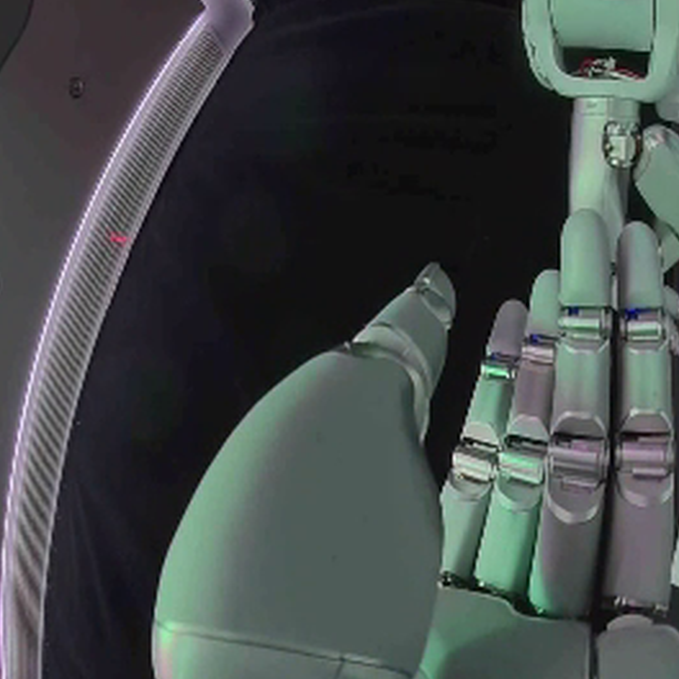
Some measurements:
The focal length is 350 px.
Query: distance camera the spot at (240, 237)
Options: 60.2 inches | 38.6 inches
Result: 38.6 inches
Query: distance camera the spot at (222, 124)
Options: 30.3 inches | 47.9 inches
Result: 47.9 inches
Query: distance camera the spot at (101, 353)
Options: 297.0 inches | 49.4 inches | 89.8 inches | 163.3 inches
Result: 49.4 inches
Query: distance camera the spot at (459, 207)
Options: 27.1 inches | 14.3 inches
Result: 27.1 inches
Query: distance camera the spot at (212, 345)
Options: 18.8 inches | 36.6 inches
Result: 36.6 inches
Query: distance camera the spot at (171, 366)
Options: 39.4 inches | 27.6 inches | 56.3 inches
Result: 39.4 inches
